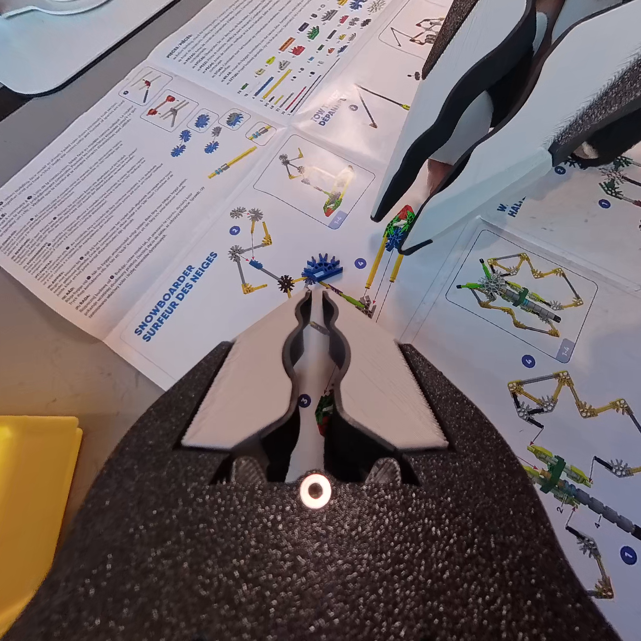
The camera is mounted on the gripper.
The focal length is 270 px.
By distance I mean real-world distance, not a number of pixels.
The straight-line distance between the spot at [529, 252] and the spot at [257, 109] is 8.3 in.
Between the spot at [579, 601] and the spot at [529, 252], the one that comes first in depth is the spot at [579, 601].
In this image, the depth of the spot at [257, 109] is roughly 7.9 in.
